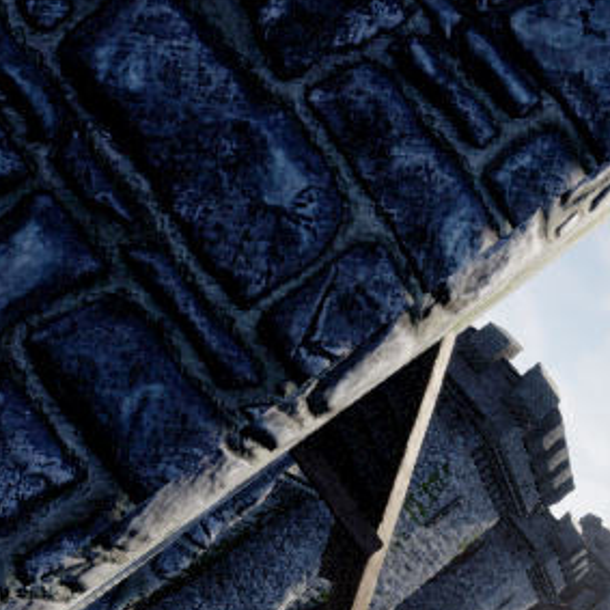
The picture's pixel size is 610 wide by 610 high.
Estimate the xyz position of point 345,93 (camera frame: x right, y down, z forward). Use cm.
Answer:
(17, -81, 258)

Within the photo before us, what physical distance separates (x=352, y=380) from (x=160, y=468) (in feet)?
2.46

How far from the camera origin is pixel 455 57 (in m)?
2.57

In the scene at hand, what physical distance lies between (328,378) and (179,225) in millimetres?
773

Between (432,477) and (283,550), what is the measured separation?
237 inches

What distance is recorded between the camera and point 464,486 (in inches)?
1127

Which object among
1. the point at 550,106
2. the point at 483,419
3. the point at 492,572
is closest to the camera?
the point at 550,106

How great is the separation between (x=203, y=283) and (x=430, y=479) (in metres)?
25.5

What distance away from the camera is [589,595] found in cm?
7076

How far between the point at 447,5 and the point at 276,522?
85.8 ft

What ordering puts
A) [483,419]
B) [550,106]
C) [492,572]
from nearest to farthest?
1. [550,106]
2. [483,419]
3. [492,572]

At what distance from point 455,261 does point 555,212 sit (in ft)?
1.62

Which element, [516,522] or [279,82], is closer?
[279,82]

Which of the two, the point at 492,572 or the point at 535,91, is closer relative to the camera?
the point at 535,91

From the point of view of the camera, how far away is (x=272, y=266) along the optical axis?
2.50 meters

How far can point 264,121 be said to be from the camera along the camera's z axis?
2593 mm

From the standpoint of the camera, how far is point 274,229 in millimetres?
2526

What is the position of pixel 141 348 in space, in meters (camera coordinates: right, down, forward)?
(-0.53, 0.14, 2.50)

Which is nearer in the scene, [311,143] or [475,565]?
[311,143]

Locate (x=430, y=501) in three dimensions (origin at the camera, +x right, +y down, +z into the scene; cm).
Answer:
(519, 779, 2776)

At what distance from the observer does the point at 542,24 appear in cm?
256

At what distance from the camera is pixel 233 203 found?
2.55 meters

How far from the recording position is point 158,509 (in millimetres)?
2639
